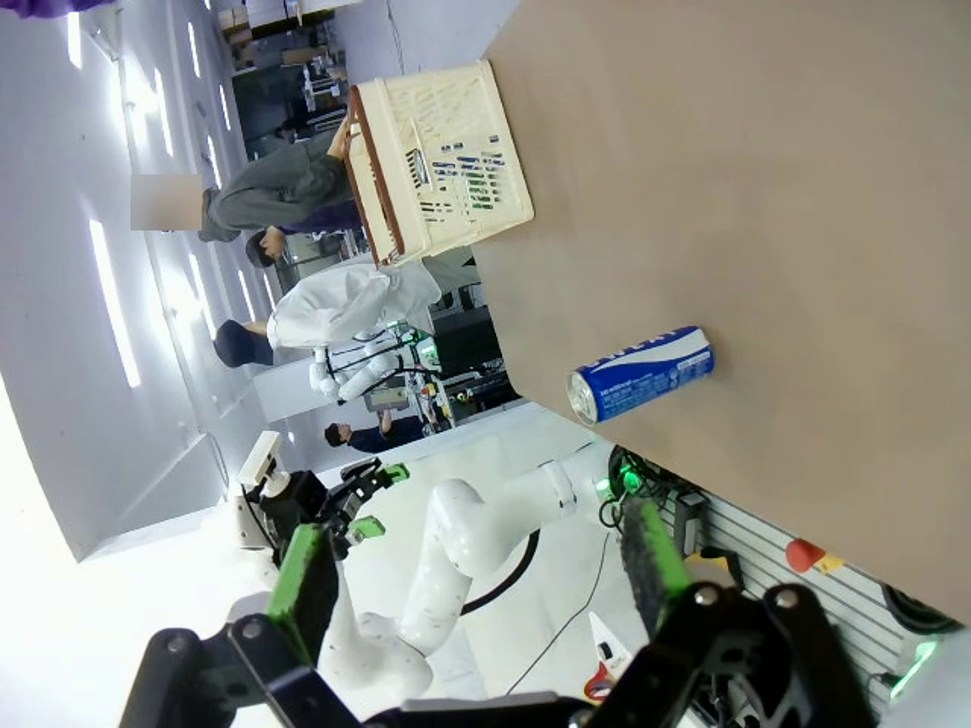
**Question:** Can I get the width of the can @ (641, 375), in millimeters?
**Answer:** About 52 mm.

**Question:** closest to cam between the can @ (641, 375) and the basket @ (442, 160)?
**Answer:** Going with the can.

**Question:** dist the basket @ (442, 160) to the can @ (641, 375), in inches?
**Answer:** About 17.2 in apart.

